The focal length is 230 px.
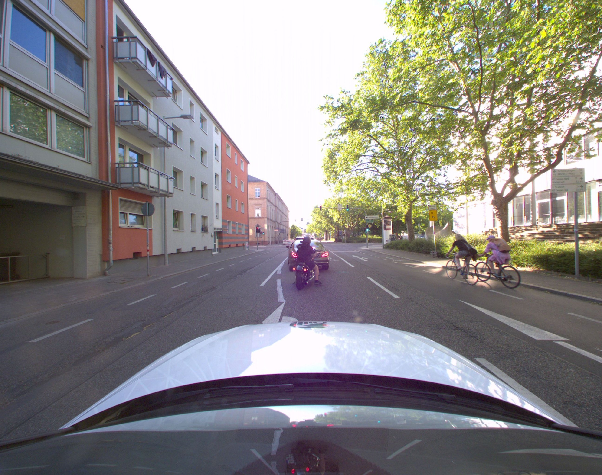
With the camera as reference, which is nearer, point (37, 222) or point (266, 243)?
point (37, 222)

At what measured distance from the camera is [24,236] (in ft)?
29.8

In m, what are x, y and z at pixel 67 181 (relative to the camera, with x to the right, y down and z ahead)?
(-8.22, -1.86, 7.80)

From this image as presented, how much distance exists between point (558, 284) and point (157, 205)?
17304 mm

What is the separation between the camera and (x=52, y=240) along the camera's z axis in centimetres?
908

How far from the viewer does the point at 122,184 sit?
9.97 m

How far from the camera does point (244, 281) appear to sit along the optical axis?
327 inches

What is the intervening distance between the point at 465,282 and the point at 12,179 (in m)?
14.6

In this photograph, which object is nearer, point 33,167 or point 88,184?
point 33,167

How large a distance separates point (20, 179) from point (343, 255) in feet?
57.6

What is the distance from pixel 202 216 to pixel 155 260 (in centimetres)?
669

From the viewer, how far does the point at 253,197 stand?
48.7 meters

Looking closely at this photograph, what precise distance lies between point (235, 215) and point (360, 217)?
43.8 meters

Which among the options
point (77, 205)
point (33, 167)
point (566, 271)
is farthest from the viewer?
point (77, 205)

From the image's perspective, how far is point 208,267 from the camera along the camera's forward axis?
502 inches

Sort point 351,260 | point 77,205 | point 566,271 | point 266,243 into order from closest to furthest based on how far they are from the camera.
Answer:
point 566,271
point 77,205
point 351,260
point 266,243

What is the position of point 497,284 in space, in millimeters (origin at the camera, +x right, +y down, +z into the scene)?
(6262, 1539, 7342)

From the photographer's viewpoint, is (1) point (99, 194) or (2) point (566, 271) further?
(1) point (99, 194)

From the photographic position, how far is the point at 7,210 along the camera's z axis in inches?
359

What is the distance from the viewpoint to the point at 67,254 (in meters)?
9.06

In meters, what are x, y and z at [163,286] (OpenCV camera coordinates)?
(-5.00, 1.73, 7.94)

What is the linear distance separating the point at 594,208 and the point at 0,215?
119 feet

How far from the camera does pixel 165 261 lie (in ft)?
42.8
